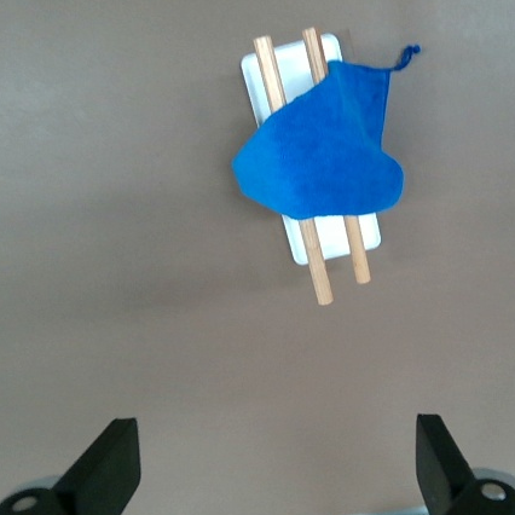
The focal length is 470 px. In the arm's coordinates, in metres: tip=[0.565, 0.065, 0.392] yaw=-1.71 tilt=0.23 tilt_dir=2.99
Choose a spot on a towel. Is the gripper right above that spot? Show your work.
Towel: at (317, 156)
Going straight down, the gripper lands at: (297, 223)
Offset right in the image ~ 0.018 m
Offset up in the image ~ 0.059 m
Image right, in the arm's axes = (cos(yaw), sin(yaw)) = (cos(-1.71), sin(-1.71)) = (-0.139, -0.990)
Image up, in the arm's axes = (-sin(yaw), cos(yaw)) = (0.990, -0.139)
Move = offset right * image right + offset up * image up = 0.018 * (-0.139, -0.990) + 0.059 * (0.990, -0.139) = (0.056, -0.026) m
New position = tip + move = (0.565, 0.065) + (0.056, -0.026) = (0.621, 0.039) m
Distance to move = sqrt(0.056**2 + (-0.026)**2) = 0.062 m
Lined up (within 0.02 m)? 0.062 >= 0.02, so no
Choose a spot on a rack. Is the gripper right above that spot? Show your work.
Rack: at (356, 254)
Going straight down, the gripper lands at: (297, 223)
Offset right in the image ~ 0.055 m
Offset up in the image ~ -0.042 m
Image right, in the arm's axes = (cos(yaw), sin(yaw)) = (cos(-1.71), sin(-1.71)) = (-0.139, -0.990)
Image up, in the arm's axes = (-sin(yaw), cos(yaw)) = (0.990, -0.139)
Move = offset right * image right + offset up * image up = 0.055 * (-0.139, -0.990) + (-0.042) * (0.990, -0.139) = (-0.049, -0.049) m
New position = tip + move = (0.565, 0.065) + (-0.049, -0.049) = (0.516, 0.016) m
Distance to move = sqrt((-0.049)**2 + (-0.049)**2) = 0.069 m
Lined up (within 0.02 m)? 0.069 >= 0.02, so no
